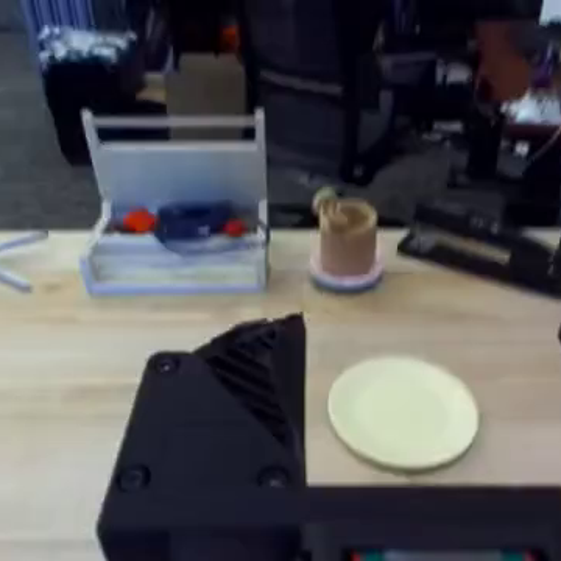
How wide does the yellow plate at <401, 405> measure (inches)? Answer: 4.6
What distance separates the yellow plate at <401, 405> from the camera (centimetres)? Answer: 45.5
